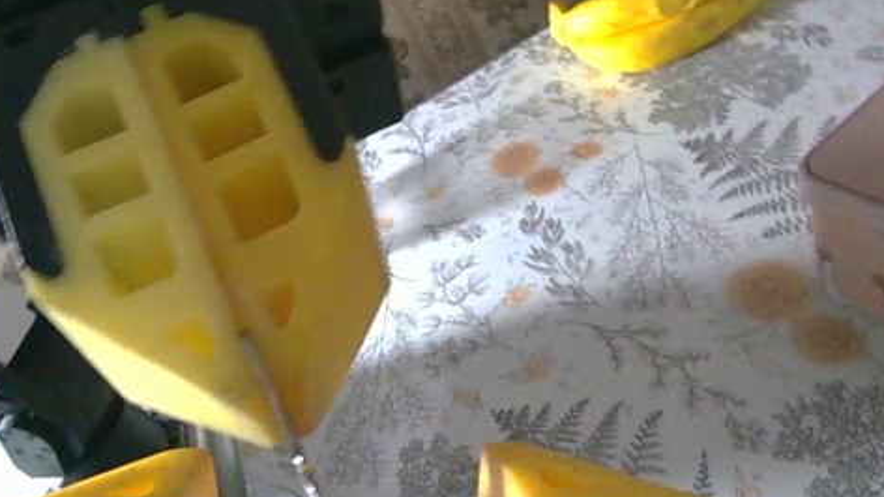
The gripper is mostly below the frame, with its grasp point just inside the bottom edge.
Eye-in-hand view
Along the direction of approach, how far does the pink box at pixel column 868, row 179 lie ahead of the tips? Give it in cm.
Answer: Approximately 21 cm.
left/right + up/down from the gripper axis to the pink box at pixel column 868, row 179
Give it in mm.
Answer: To line the gripper up with the pink box at pixel column 868, row 179 in its own frame, it should move 228 mm right and 51 mm down.
